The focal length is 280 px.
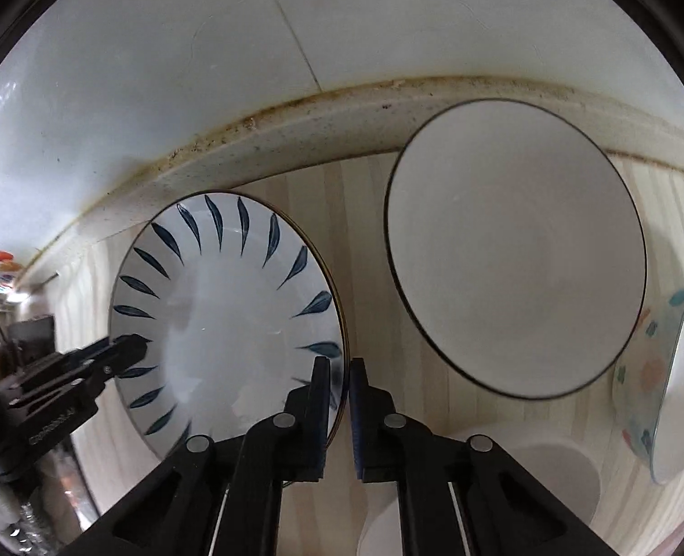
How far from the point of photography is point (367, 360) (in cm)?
14.1

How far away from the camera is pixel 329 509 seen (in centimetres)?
13.1

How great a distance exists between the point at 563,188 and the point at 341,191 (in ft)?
0.417

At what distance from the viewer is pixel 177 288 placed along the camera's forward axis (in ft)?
0.552

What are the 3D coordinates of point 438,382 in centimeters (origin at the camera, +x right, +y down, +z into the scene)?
(5.0, 5.3, 13.2)

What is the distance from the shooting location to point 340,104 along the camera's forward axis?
0.399ft

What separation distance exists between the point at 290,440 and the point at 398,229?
0.252 ft

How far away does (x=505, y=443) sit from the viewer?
4.62 inches

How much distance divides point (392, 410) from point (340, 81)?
0.144 metres

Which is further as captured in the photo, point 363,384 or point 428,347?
point 428,347

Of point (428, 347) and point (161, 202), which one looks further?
point (161, 202)

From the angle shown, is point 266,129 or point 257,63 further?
point 266,129

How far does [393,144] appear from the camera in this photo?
0.493ft

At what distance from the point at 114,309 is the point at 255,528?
0.187 metres

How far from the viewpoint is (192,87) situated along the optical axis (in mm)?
96

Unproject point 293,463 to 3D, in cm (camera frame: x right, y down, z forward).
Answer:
(-1.3, 5.0, 6.2)

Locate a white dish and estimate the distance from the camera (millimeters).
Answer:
(544, 467), 107 millimeters

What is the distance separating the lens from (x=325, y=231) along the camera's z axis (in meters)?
0.155
